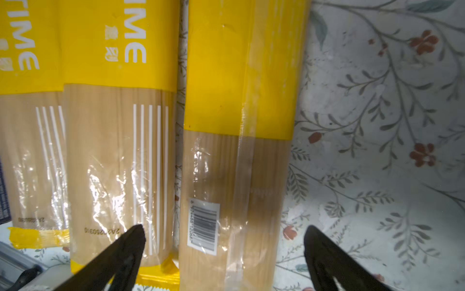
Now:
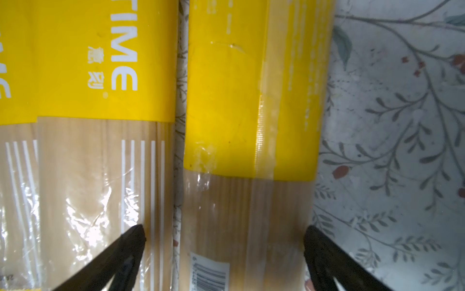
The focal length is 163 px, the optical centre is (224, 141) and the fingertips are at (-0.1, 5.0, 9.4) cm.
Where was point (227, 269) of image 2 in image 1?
[218, 208]
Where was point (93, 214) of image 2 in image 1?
[111, 165]
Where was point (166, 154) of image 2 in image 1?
[169, 117]
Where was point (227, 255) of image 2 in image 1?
[218, 197]
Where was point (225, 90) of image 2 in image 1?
[218, 63]
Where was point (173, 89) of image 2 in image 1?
[175, 64]
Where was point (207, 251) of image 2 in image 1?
[202, 195]
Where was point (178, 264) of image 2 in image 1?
[178, 214]
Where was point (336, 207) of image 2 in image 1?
[310, 167]
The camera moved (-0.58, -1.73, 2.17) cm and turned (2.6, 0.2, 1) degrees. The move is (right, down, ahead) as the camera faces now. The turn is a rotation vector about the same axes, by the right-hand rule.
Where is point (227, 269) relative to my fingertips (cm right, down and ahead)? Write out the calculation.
Match in image 1: (218, 208)
Lens distortion: small
Without the rotation = (218, 208) rotated by (-2.6, -0.2, -1) degrees = (219, 217)
Shift in y = 217 - 269 = -52 px
Pixels from centre = 217 - 141 = 76 px
Depth = (focal length · move down - pixels from centre · move ahead) / shift = (163 · (-1.73) - 76 · 2.17) / (-52) = (-281.99 - 164.92) / (-52) = -446.91 / (-52) = 8.6 cm
Right of the camera ≈ 0.2 cm
Down from the camera ≈ 6.3 cm
Offset = (right, down, depth) - fingertips = (0.2, 6.3, 8.6) - (-0.1, 5.0, 9.4) = (0.3, 1.3, -0.8) cm
Would the fingertips close on that exact spot? yes
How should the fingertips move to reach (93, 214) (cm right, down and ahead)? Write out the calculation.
Match in image 1: (111, 165)
Lens distortion: small
Without the rotation = (111, 165) rotated by (-2.6, -0.2, -1) degrees = (110, 175)
Shift in y = 175 - 214 = -39 px
Pixels from centre = 175 - 141 = 34 px
Depth = (focal length · move down - pixels from centre · move ahead) / shift = (163 · (-1.73) - 34 · 2.17) / (-39) = (-281.99 - 73.78) / (-39) = -355.77 / (-39) = 9.1 cm
Right of the camera ≈ -7.3 cm
Down from the camera ≈ 3.8 cm
Offset = (right, down, depth) - fingertips = (-7.3, 3.8, 9.1) - (-0.1, 5.0, 9.4) = (-7.2, -1.2, -0.3) cm
Would the fingertips close on that exact spot? no
